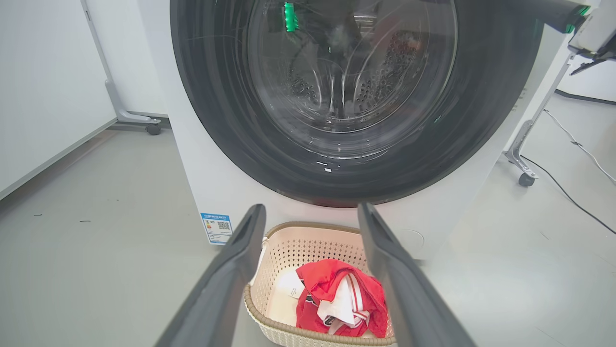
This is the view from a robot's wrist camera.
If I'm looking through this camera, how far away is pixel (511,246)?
30.9 inches
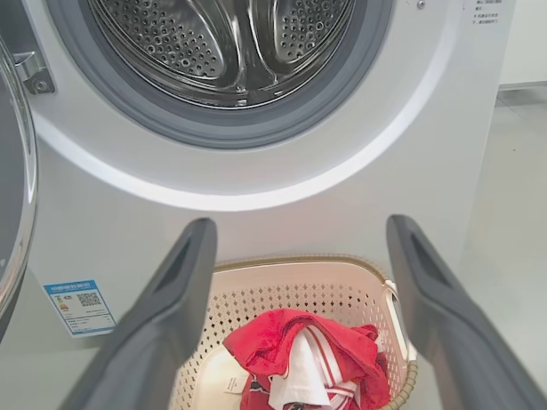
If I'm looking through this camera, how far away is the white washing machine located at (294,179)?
21.3 inches
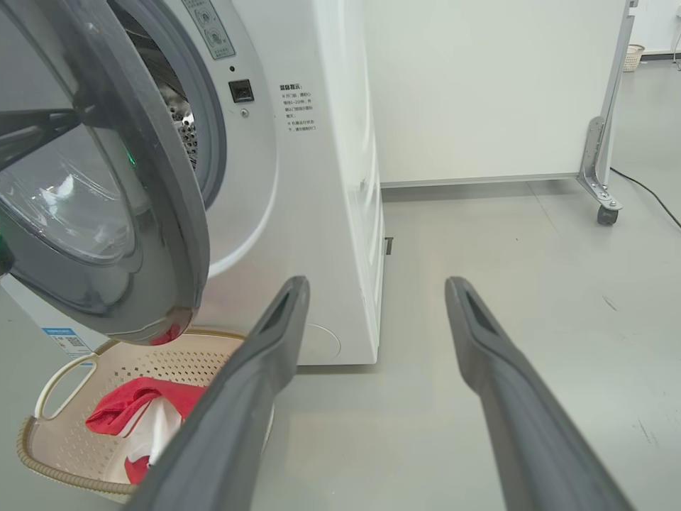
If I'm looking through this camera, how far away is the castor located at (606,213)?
32.7 inches
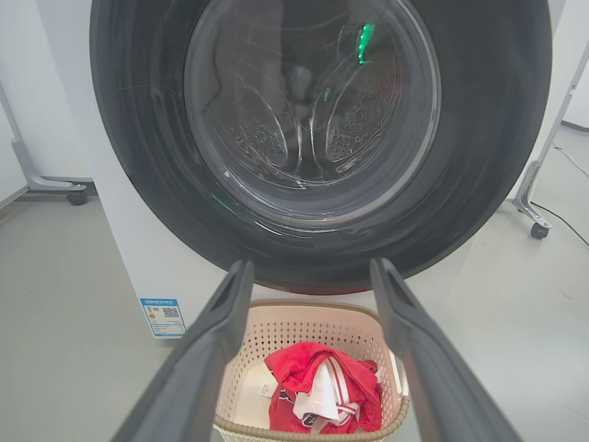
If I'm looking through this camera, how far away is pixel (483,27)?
10.8 inches
